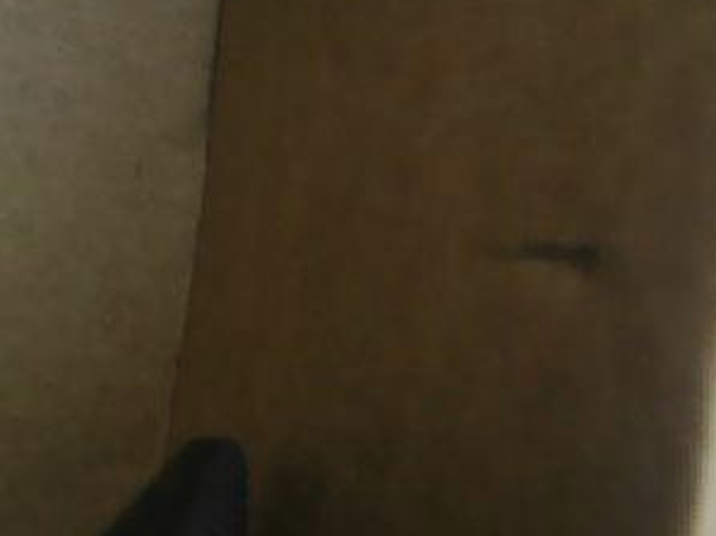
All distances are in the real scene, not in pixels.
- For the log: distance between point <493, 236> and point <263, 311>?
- distance from point <493, 236> to point <263, 311> is roughly 1.9in
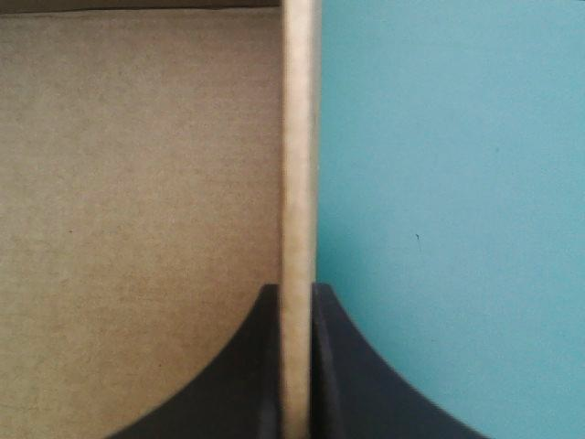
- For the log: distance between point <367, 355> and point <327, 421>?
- distance from point <367, 355> to point <327, 421> is roughly 0.7in
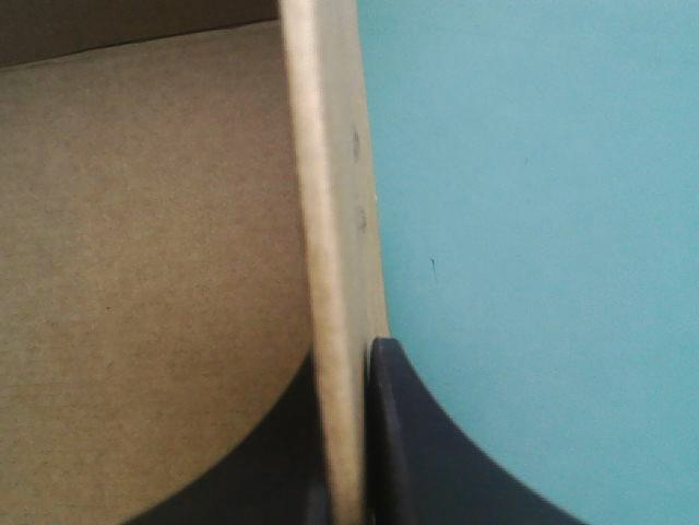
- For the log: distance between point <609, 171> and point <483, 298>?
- distance from point <609, 171> to point <483, 298> is roughly 4.4in
